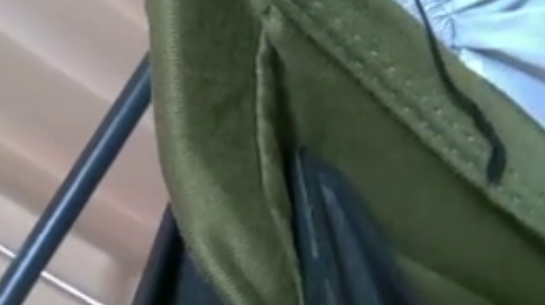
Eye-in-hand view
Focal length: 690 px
* **pixel (125,179) camera distance:** 73.2 cm
* **camera-to-pixel (106,207) distance:** 72.4 cm
* **camera-nearest of pixel (449,11) and pixel (135,26):** Pixel (449,11)
* **lens-to-pixel (83,49) distance:** 71.1 cm
* **point-to-point distance pixel (449,11)–pixel (76,51):** 36.9 cm
* **pixel (83,49) ↔ pixel (125,179) distance:** 14.3 cm
* **pixel (76,51) depth (from camera):** 70.6 cm
